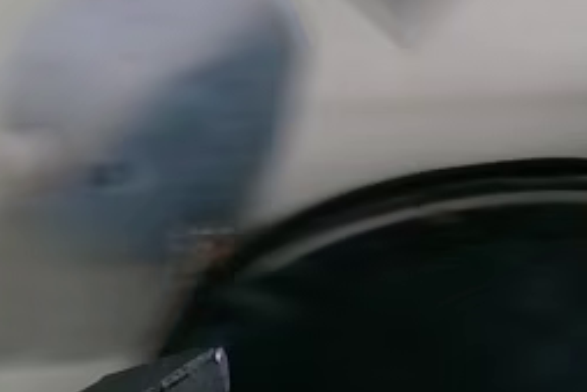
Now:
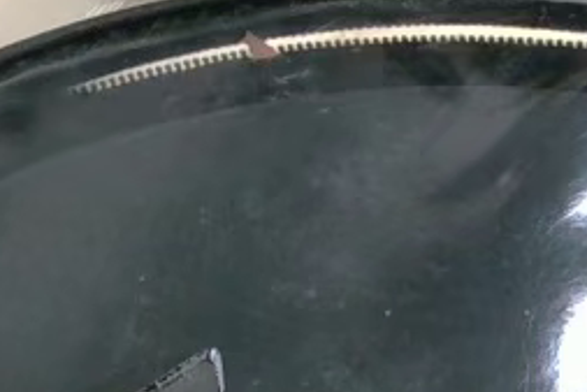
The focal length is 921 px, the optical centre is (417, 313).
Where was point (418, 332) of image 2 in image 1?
out of view
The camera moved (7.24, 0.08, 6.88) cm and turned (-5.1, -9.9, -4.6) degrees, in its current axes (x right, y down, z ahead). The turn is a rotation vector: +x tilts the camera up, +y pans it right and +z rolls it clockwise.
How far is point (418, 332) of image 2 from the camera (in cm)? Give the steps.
In image 1: out of view, so can't triangulate
Depth by eye ≈ 11.3 cm
